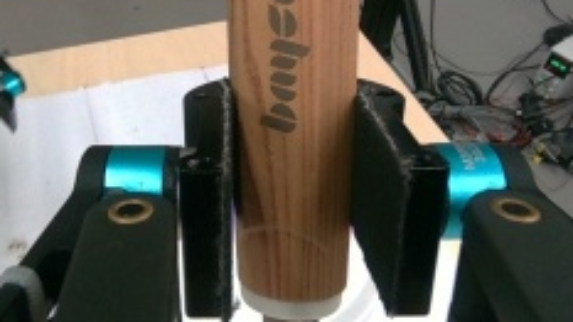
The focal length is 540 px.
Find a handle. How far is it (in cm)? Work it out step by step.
Pixel: (291, 45)
Edge pixels: (229, 68), (355, 68)
Span in the image = 355 − 229 = 126 px
Actual span ≈ 2.2 cm
Depth = focal length × actual span / span in the image = 540 × 2.2 / 126 = 9.4 cm
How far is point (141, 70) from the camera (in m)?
0.605
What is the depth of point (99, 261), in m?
0.058
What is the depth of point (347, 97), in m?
0.095
